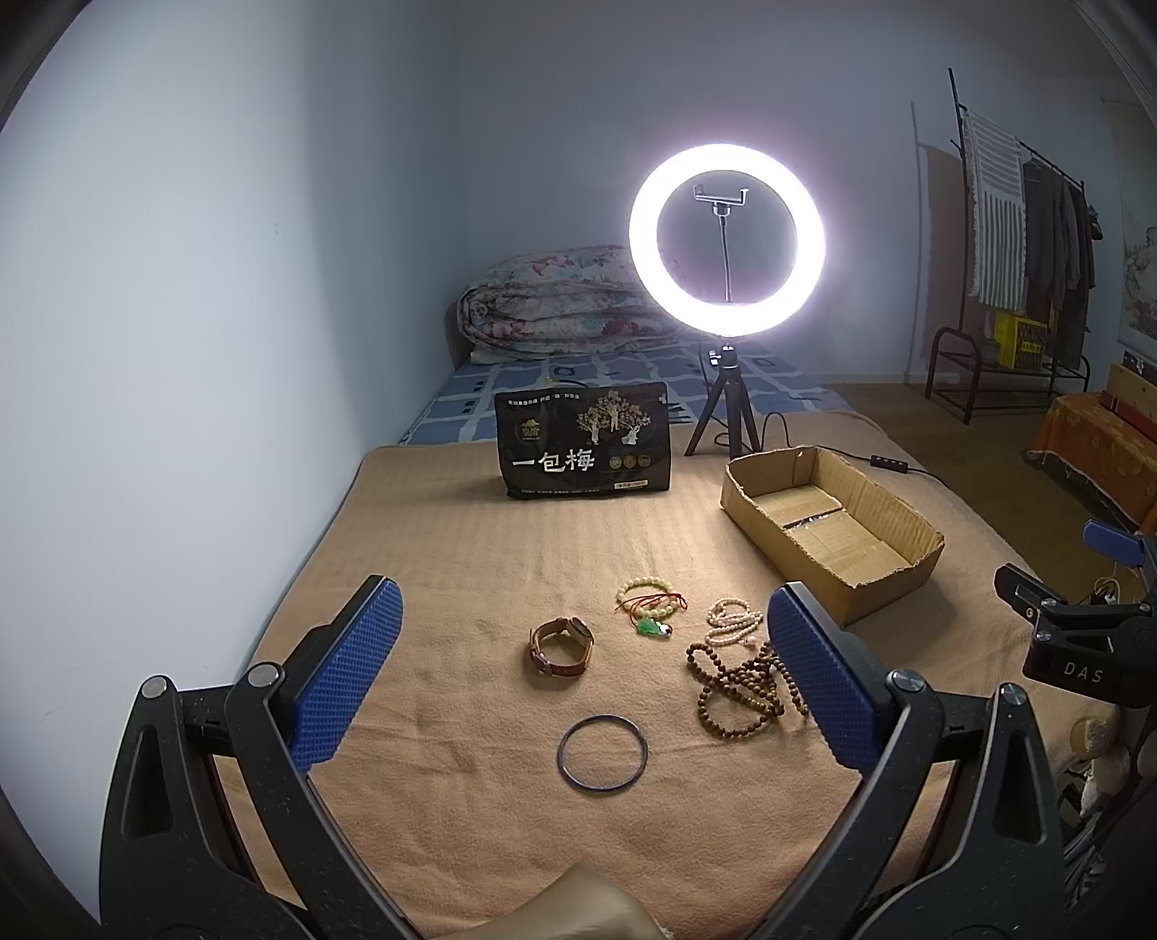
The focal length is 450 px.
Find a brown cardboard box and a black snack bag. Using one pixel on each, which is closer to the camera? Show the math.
Brown cardboard box: pixel (829, 526), depth ~ 50.5 cm
Black snack bag: pixel (564, 442), depth ~ 61.3 cm
Compare the depths: 50.5 < 61.3
Answer: brown cardboard box
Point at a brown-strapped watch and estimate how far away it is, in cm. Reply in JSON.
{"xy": [564, 625], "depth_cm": 40.4}
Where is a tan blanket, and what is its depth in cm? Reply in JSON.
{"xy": [443, 784], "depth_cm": 26.7}
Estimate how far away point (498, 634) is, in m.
0.411
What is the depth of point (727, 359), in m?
0.597
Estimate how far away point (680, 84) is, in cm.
131.0
